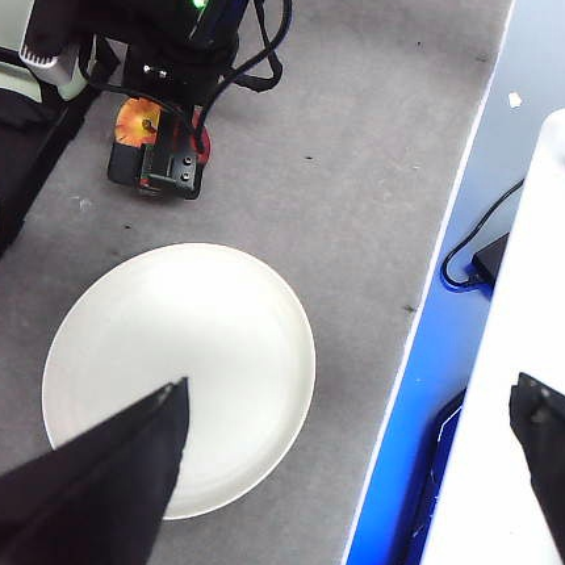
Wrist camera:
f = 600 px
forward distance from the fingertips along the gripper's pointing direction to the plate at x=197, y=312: 31.5 centimetres
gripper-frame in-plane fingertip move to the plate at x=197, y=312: 12.1 centimetres left, then 12.1 centimetres down
